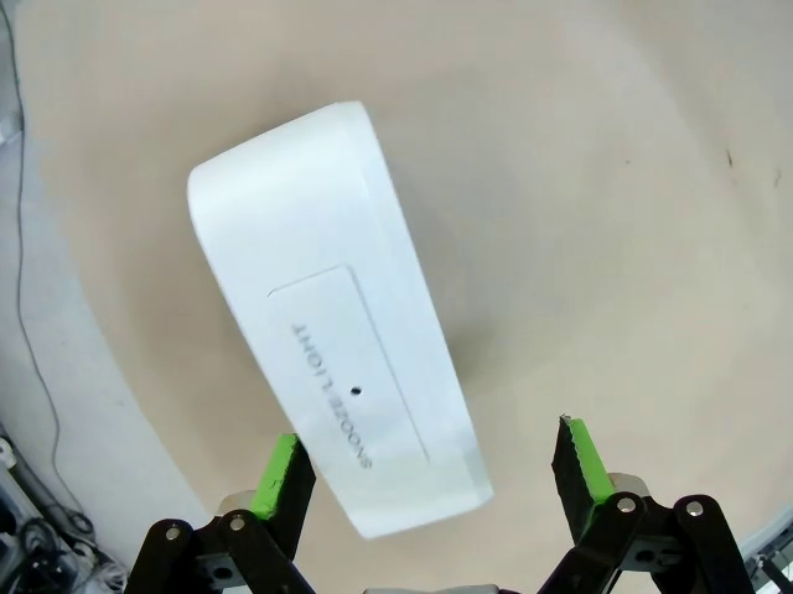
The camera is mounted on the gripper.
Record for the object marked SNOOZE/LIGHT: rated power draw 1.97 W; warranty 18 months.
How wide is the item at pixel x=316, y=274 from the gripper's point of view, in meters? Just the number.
0.046
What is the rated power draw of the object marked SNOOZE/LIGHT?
1.97 W
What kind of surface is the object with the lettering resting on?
A plain beige surface
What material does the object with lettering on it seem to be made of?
Plastic
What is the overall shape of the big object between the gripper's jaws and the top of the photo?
It is a long, roughly rectangular block with some rounded edges.
